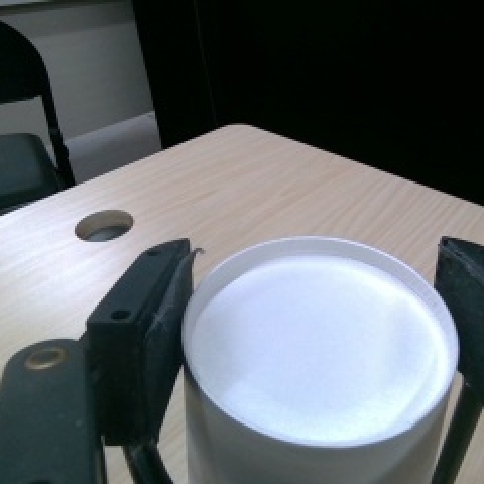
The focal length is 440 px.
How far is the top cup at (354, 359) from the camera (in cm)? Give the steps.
Actual size ≈ 4.9 cm
Endpoints: (186, 359), (456, 359)
Apparent size = 456 − 186 = 270 px
Depth = focal length × actual size ÷ apparent size = 440 × 4.9 ÷ 270 = 8.0 cm
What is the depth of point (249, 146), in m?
0.514
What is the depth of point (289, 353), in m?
0.082
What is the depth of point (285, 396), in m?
0.076
